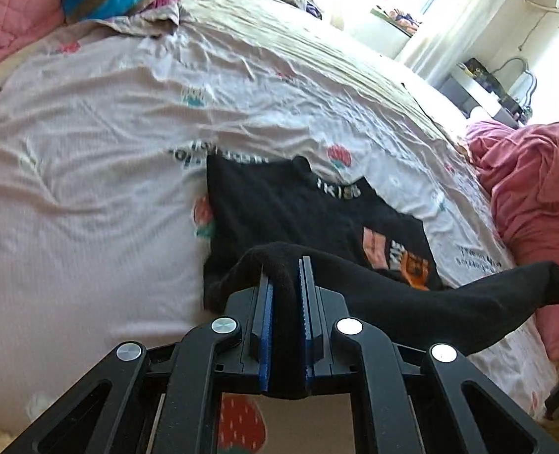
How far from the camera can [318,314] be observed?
0.291ft

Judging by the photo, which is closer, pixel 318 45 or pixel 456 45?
pixel 318 45

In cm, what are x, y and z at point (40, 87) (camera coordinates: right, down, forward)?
(-35.1, -18.9, 30.6)

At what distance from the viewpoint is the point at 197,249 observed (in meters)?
0.31

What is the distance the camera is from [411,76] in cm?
157.7

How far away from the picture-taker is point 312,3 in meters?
2.03

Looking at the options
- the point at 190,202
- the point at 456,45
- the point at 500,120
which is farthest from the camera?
the point at 456,45

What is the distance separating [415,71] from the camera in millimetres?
2603

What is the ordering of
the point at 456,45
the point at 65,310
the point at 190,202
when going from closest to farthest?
the point at 65,310 < the point at 190,202 < the point at 456,45

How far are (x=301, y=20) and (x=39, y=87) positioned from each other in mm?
1331

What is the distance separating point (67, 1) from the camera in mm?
395

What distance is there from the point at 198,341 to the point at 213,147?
376 mm

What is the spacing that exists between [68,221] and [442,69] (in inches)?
135.25

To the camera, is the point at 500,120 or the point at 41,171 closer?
the point at 41,171

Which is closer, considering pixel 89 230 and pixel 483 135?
pixel 89 230

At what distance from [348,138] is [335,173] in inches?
6.09

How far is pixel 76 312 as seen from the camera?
0.690 feet

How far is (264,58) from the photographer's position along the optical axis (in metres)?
0.66

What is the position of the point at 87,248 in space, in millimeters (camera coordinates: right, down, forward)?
(-182, 25, 249)

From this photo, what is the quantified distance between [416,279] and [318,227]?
7.00 inches

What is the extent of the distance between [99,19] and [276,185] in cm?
49.2

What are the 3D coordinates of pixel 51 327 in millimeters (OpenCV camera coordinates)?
(-186, 89, 190)

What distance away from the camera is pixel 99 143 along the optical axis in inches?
12.77
